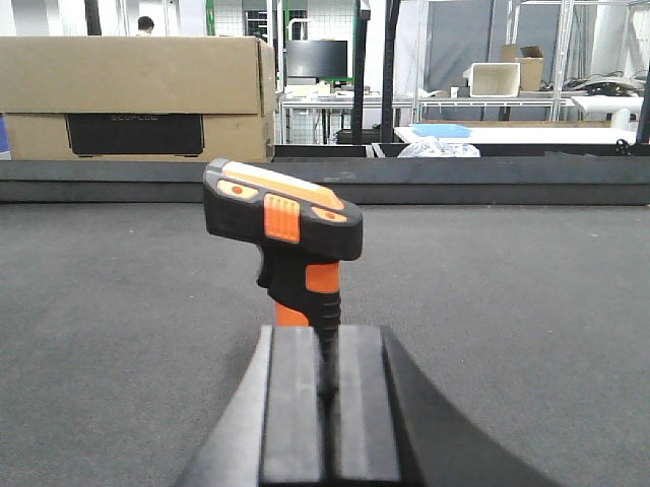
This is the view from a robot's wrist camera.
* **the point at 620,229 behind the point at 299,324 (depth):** 44.3 cm
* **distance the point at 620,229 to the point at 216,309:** 62.2 cm
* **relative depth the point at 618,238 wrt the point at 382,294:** 17.2 cm
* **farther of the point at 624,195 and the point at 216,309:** the point at 624,195
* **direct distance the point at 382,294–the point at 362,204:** 38.5 cm
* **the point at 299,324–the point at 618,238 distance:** 59.9 cm
